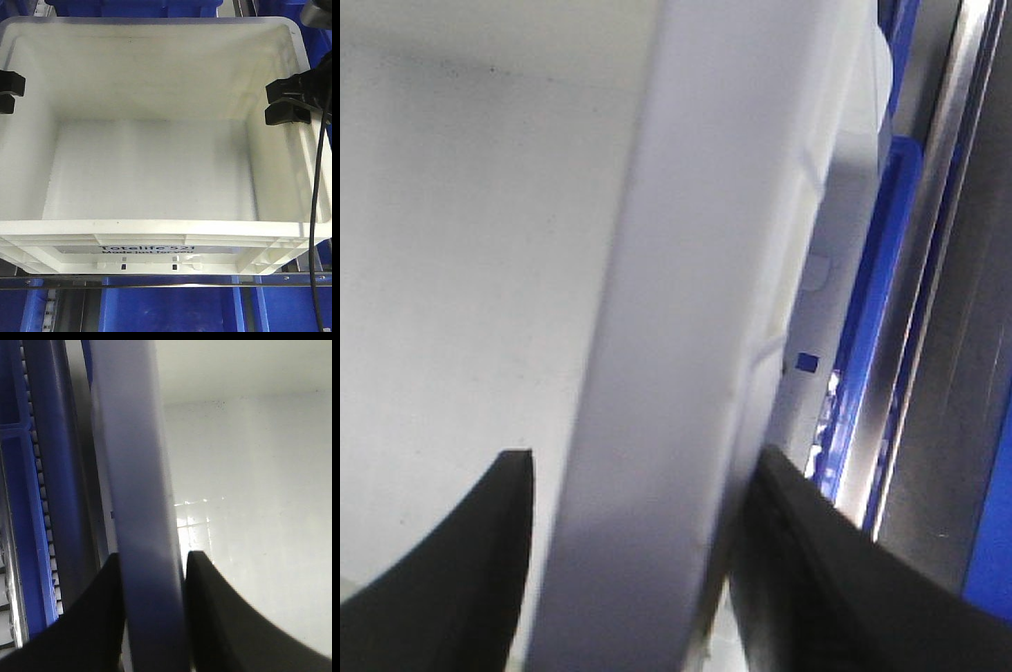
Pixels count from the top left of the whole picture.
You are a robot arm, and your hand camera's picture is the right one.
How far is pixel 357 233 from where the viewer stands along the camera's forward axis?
1.042ft

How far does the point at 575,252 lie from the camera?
298 mm

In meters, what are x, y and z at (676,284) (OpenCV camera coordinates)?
(0.000, -0.006, 0.078)

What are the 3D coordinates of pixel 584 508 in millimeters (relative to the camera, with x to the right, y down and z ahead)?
(-11, 20, 80)

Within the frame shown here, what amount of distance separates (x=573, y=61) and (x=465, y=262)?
10.5cm

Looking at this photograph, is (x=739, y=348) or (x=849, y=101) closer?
(x=739, y=348)

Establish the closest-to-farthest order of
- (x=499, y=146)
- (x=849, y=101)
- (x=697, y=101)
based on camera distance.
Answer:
(x=697, y=101) < (x=849, y=101) < (x=499, y=146)

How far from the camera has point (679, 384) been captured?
79mm

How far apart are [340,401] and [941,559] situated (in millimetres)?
279

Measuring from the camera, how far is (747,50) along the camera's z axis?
0.238 ft

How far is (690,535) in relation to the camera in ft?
0.267

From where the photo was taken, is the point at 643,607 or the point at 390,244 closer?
the point at 643,607

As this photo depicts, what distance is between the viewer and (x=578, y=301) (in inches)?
11.95

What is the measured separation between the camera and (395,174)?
1.030 ft

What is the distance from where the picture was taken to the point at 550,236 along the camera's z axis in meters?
0.297

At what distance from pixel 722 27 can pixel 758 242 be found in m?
0.023

